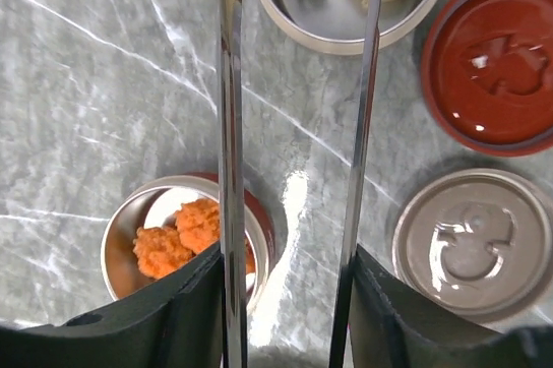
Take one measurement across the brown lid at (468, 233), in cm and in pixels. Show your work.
True size: about 11.5 cm
Opposite edges: (412, 200), (549, 282)
Size in the image = sqrt((549 - 412)^2 + (282 - 200)^2) = 160 px
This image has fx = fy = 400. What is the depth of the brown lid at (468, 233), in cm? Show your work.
Distance = focal length * true size / size in the image = 400 * 11.5 / 160 = 28.8 cm
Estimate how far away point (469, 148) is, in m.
0.281
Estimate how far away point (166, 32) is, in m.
0.290
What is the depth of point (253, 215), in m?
0.267
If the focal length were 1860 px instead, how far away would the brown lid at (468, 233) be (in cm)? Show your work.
Distance = focal length * true size / size in the image = 1860 * 11.5 / 160 = 133.7 cm
